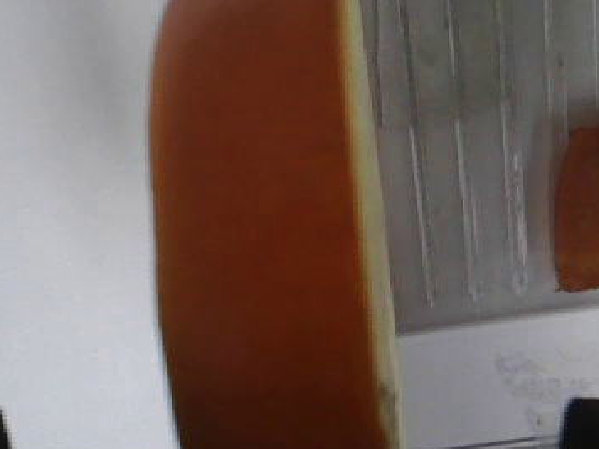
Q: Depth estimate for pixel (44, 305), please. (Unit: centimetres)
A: 22 centimetres
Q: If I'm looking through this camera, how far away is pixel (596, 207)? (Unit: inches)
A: 8 inches
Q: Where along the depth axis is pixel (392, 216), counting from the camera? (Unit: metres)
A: 0.21 metres
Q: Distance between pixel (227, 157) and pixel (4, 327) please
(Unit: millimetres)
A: 168 millimetres
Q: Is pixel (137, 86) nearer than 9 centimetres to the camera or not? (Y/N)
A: N
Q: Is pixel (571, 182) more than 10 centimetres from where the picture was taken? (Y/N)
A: Y
